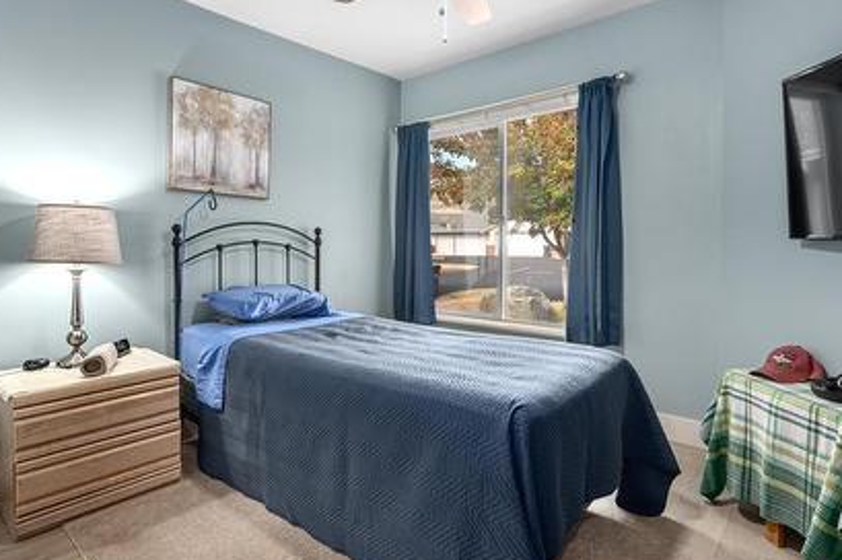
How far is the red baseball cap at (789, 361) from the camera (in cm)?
217.8
